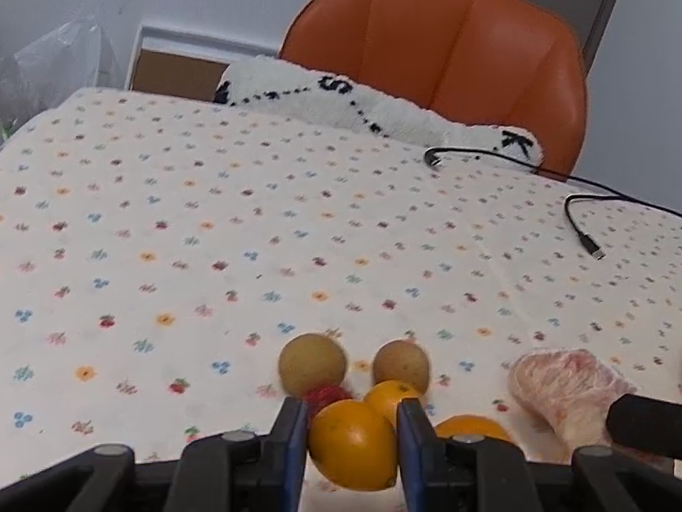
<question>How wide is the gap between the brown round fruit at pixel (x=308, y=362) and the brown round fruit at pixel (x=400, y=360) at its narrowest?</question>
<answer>~16 millimeters</answer>
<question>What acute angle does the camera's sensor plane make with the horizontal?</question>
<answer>~59°</answer>
